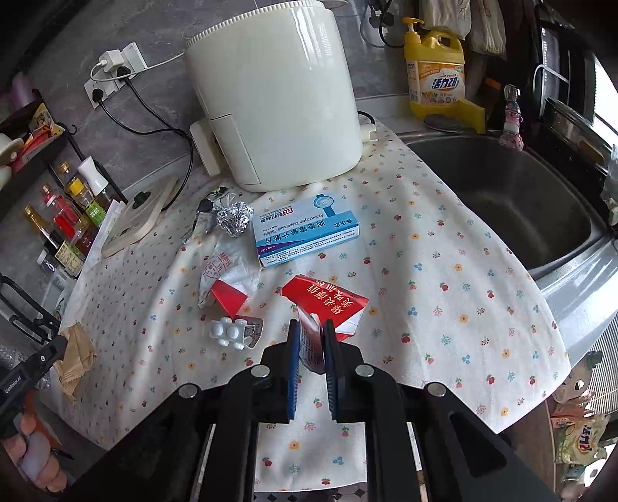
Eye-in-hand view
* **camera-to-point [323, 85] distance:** 21.6 centimetres.
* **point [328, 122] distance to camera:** 25.3 centimetres.
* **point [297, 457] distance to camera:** 13.1 centimetres.
